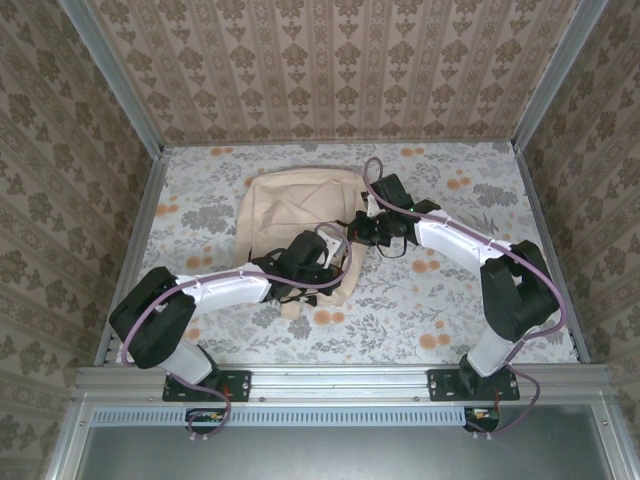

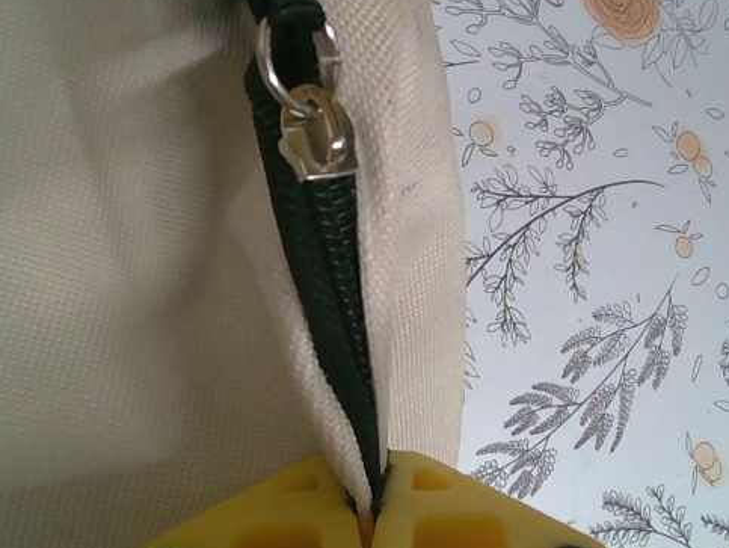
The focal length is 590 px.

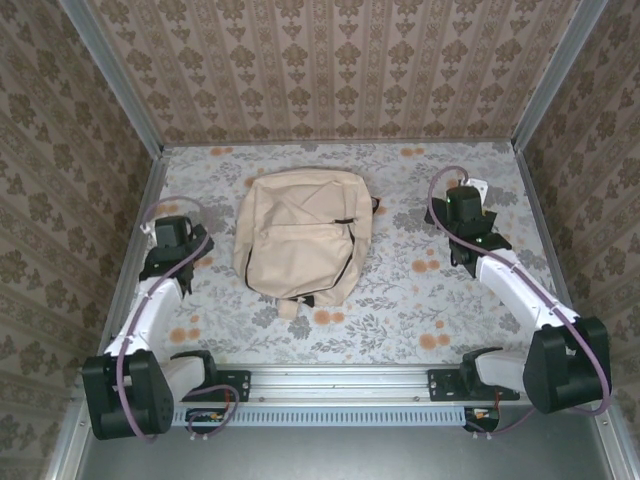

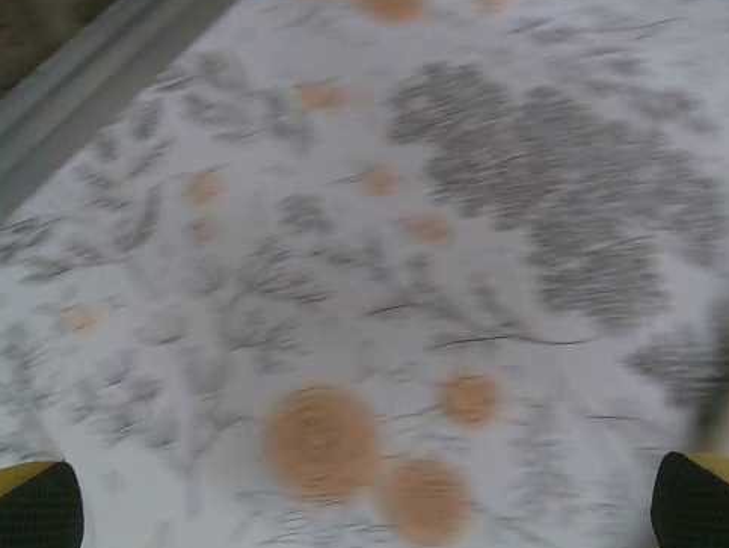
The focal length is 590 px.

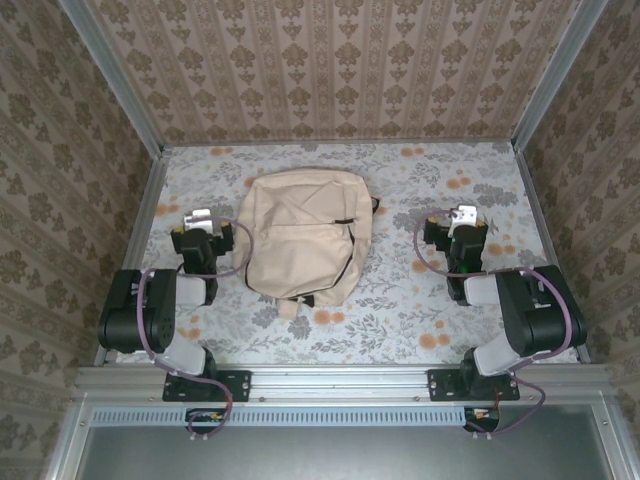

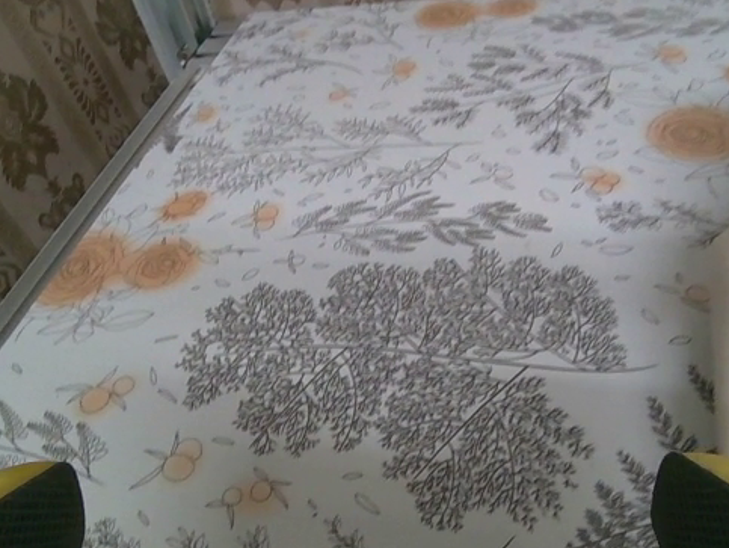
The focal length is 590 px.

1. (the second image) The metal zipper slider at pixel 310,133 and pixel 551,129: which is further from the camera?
pixel 551,129
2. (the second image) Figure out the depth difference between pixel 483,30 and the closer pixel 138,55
4.0 inches
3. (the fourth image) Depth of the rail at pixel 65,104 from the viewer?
9.3 inches
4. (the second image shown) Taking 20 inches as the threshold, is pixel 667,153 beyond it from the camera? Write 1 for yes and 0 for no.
0
